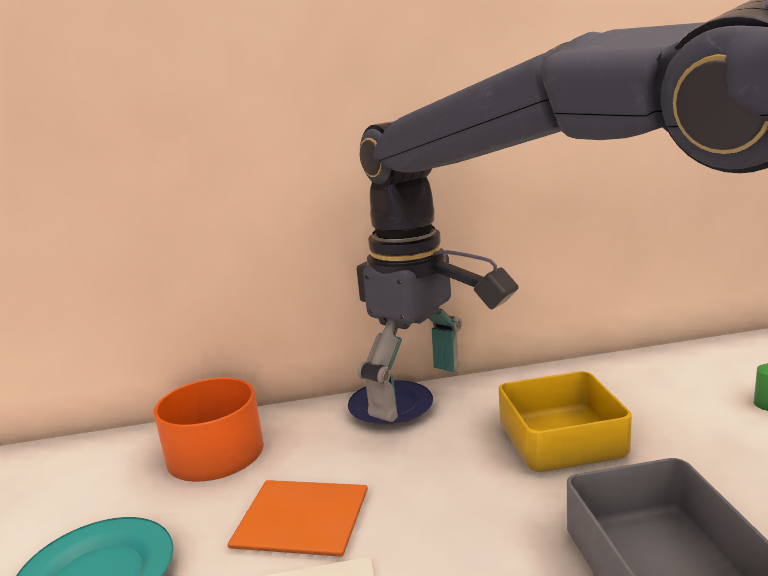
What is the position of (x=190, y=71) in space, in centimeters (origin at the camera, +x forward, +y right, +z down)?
(59.5, -17.2, -19.2)

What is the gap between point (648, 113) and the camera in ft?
1.098

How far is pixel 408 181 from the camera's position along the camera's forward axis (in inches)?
22.18

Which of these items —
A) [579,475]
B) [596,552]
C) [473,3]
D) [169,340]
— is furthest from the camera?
[169,340]

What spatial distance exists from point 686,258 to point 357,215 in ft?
1.189

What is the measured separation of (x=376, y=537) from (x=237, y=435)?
0.162m

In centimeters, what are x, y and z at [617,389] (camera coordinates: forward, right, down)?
(66.8, 23.3, 10.1)

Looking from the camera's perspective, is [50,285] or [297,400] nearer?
[50,285]

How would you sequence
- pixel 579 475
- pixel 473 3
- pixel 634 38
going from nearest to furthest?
pixel 634 38, pixel 579 475, pixel 473 3

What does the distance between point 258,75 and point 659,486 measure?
0.473m

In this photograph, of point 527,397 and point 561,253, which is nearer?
point 527,397

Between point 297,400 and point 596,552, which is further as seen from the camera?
point 297,400

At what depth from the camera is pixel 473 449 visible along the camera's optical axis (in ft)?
1.944

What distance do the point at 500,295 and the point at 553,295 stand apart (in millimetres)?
205

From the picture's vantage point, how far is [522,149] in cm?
66.1

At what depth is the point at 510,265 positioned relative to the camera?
69.8 cm

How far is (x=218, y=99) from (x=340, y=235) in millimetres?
169

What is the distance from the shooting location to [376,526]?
1.665 ft

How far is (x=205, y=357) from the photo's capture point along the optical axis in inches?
26.80

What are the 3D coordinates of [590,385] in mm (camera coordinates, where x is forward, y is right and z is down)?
(622, 192, 90)

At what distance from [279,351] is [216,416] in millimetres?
89

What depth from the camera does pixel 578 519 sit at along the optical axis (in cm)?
45.1

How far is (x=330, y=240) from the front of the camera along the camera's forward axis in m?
0.662
